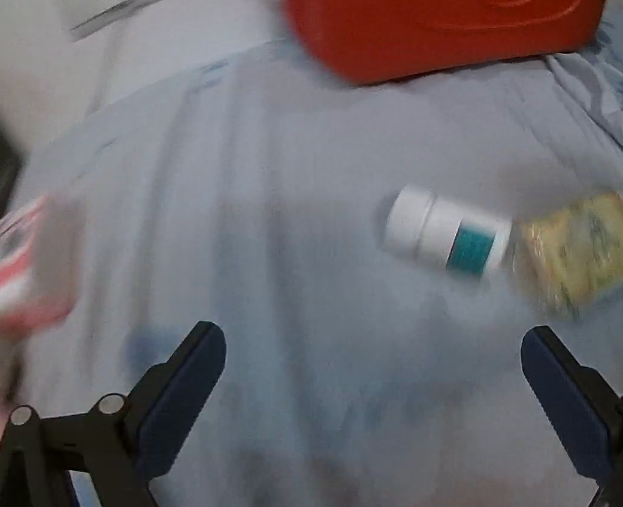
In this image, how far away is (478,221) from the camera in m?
0.18

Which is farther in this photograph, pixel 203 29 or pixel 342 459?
pixel 203 29

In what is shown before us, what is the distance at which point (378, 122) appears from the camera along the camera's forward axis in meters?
0.26

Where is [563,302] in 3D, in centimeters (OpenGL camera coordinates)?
(13.8, -3.1, -16.9)

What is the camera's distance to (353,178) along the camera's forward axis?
24.1 cm

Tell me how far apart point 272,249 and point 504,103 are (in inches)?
8.51

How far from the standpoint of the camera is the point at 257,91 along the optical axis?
316mm

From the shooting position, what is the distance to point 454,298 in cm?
18.7

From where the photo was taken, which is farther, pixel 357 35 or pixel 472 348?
pixel 357 35

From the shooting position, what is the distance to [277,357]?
19.2 centimetres

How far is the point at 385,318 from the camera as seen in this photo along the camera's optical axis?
0.19 meters

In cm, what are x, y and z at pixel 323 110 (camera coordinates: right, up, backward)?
(0.8, 11.5, -28.4)

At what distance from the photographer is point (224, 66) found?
1.111 ft

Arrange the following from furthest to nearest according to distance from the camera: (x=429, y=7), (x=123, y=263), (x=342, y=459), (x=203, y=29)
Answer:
1. (x=203, y=29)
2. (x=123, y=263)
3. (x=429, y=7)
4. (x=342, y=459)

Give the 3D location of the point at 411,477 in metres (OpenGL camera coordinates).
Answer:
(0.043, -0.108, -0.147)

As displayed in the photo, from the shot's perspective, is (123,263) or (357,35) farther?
(123,263)

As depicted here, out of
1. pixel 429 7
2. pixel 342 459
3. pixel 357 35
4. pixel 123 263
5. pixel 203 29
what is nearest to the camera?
pixel 342 459

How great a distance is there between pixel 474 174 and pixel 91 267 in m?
0.29

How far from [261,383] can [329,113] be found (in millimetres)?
207

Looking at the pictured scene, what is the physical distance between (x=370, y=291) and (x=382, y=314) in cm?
1.5

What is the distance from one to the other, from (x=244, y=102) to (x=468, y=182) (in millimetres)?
209

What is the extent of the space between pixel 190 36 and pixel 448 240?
30.4cm

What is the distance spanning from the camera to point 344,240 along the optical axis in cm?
21.9
